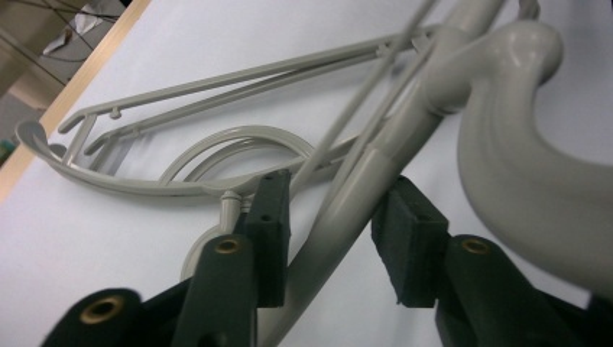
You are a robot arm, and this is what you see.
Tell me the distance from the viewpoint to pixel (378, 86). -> The camera's distance to pixel (378, 86) comes out to 23.7 centimetres.
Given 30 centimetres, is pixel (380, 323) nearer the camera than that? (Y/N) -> Y.
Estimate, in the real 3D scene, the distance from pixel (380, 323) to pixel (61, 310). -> Between pixel (380, 323) and pixel (61, 310), the distance is 22.9 centimetres.
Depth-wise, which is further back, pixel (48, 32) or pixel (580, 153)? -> Of pixel (48, 32) and pixel (580, 153), the more distant from the viewpoint is pixel (48, 32).
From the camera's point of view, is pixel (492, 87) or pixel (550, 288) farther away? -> Measured from the camera, the farther of pixel (550, 288) and pixel (492, 87) is pixel (550, 288).
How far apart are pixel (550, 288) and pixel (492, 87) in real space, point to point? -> The actual distance between pixel (550, 288) and pixel (492, 87) is close to 12.2 centimetres.
